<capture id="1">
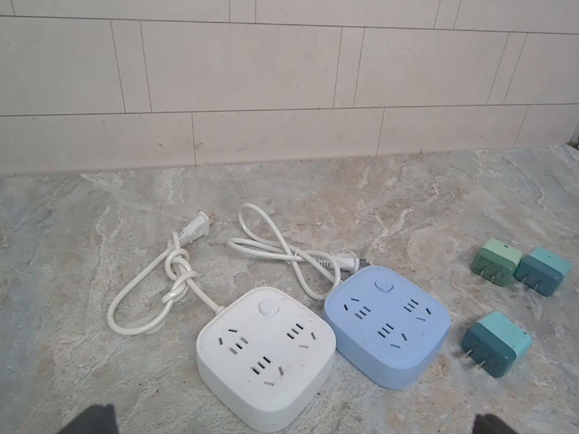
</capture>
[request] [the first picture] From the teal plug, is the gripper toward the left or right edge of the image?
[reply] left
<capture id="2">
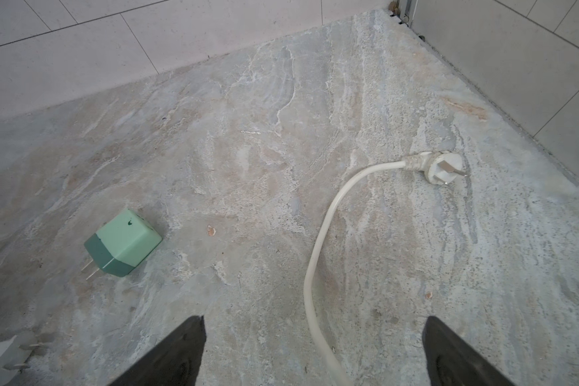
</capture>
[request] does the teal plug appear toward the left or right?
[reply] left
